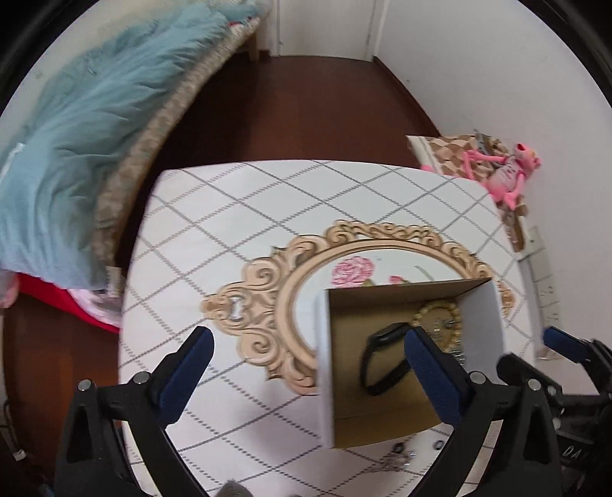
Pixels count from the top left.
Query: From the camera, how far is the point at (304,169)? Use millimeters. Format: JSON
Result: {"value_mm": 307}
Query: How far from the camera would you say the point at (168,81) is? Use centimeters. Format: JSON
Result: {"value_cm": 37.0}
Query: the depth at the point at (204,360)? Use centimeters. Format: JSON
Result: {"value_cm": 9.5}
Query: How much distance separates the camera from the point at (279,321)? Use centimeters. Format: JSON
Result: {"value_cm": 22.7}
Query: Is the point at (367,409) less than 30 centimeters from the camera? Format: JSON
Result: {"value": true}
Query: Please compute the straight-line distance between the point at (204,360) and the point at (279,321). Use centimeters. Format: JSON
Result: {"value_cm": 13.4}
